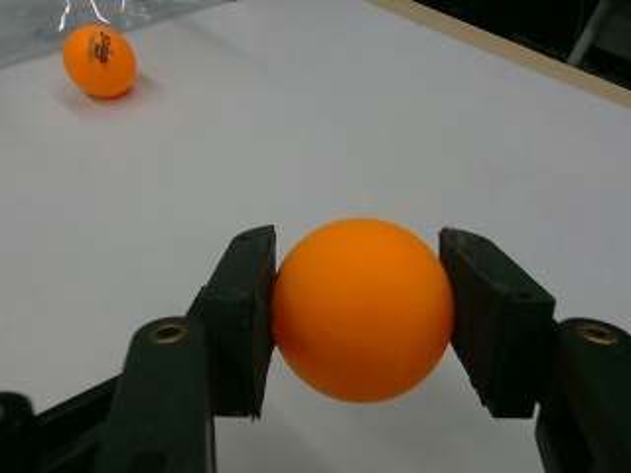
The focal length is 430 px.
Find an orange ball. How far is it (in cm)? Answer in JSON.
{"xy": [361, 298], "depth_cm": 7.7}
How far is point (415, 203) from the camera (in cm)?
23.1
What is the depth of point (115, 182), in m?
0.22
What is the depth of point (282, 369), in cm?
16.4
